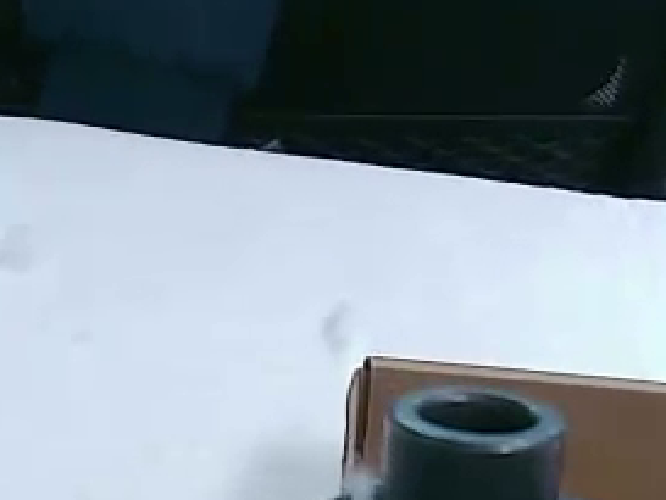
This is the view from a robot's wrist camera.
Input: Which is nearer in depth, pixel (384, 332) or the sleeve at (464, 469)? Use a full sentence.
Output: Of pixel (384, 332) and the sleeve at (464, 469), the camera is closer to the sleeve at (464, 469).
Input: Which is nearer in depth, pixel (640, 35) or pixel (513, 308)? Use a full sentence.
Output: Depth-wise, of pixel (640, 35) and pixel (513, 308), the nearer is pixel (513, 308).
Input: Need the farther of pixel (333, 50) and pixel (115, 57) from the camera. Use a full sentence.
Output: Measured from the camera, the farther of pixel (333, 50) and pixel (115, 57) is pixel (333, 50).
